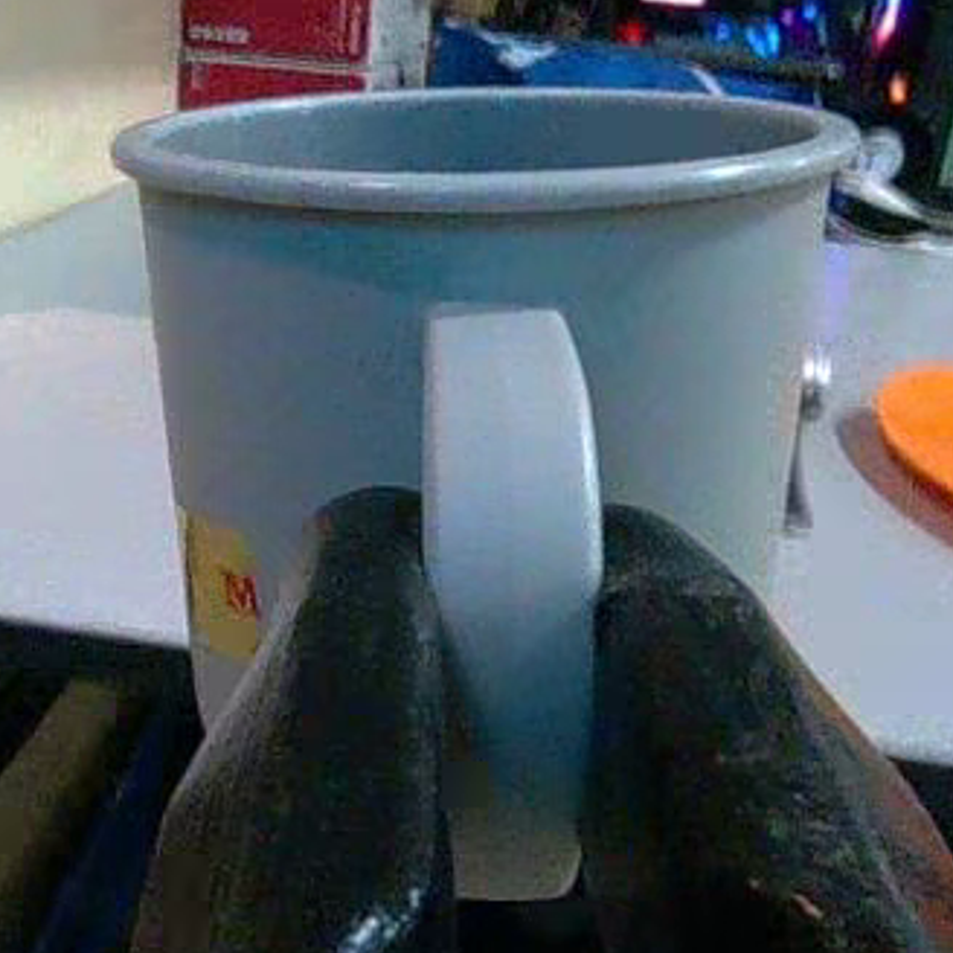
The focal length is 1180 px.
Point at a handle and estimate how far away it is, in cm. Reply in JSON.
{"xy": [507, 437], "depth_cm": 8.3}
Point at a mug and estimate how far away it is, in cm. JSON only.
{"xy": [521, 306], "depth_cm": 10.3}
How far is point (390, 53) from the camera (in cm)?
99.0
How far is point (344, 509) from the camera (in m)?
0.10
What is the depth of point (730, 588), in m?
0.08
